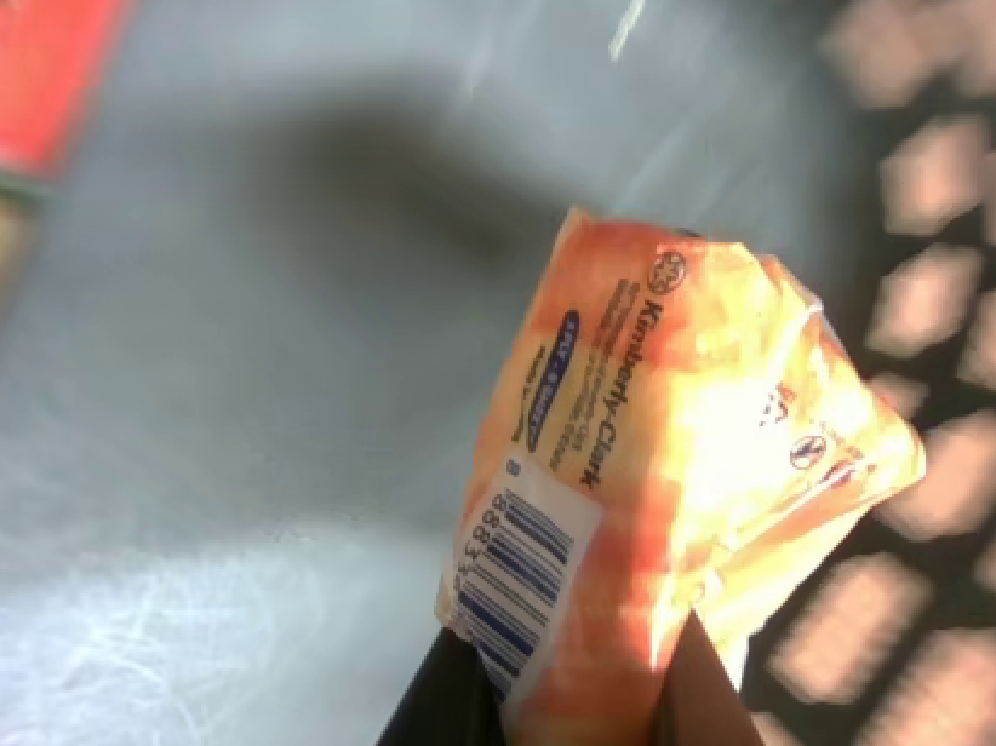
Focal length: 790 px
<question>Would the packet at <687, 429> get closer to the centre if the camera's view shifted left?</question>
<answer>no</answer>
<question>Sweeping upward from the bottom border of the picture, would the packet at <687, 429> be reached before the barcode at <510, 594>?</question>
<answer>no</answer>
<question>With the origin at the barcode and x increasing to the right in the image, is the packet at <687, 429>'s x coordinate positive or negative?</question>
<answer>positive</answer>
